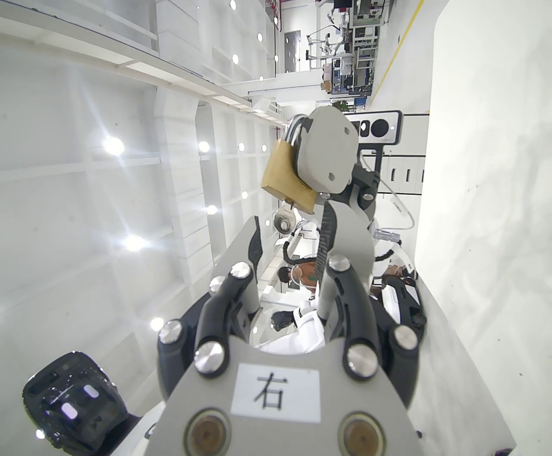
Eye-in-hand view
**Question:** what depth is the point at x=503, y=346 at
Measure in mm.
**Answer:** roughly 232 millimetres

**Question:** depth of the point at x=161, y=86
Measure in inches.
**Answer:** roughly 123.7 inches

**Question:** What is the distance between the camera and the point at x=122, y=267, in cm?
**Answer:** roughly 314.6 centimetres

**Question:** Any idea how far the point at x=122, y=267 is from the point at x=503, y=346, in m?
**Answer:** roughly 4.158 metres

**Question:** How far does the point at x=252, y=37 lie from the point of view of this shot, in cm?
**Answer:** roughly 521.3 centimetres

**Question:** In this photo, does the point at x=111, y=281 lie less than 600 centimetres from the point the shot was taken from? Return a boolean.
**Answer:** true

